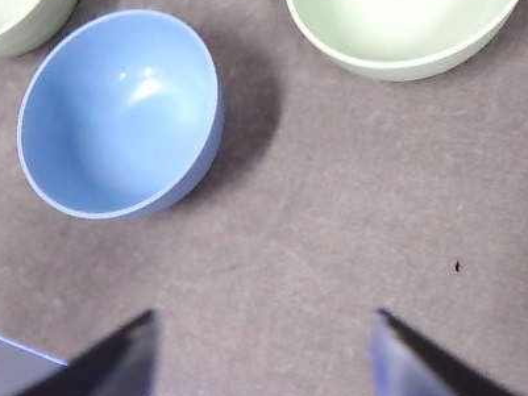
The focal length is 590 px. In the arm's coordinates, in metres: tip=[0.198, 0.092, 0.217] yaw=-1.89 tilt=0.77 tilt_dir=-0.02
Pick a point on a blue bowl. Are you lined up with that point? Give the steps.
Blue bowl: at (121, 113)
Going straight down, the gripper lands at: (367, 388)
Gap right in the picture ≈ -0.164 m
Gap up in the picture ≈ 0.189 m
Picture right, in the arm's axes = (cos(yaw), sin(yaw)) = (cos(-1.89), sin(-1.89)) = (-0.314, -0.949)
Picture up, in the arm's axes = (-sin(yaw), cos(yaw)) = (0.949, -0.314)
Move = gap right · picture right + gap up · picture up = -0.164 · (-0.314, -0.949) + 0.189 · (0.949, -0.314) = (0.231, 0.096) m
New position = tip + move = (0.198, 0.092) + (0.231, 0.096) = (0.429, 0.188) m
Distance to move = √(0.231² + 0.096²) = 0.250 m
Lined up (within 0.02 m)? 0.250 ≥ 0.02, so no
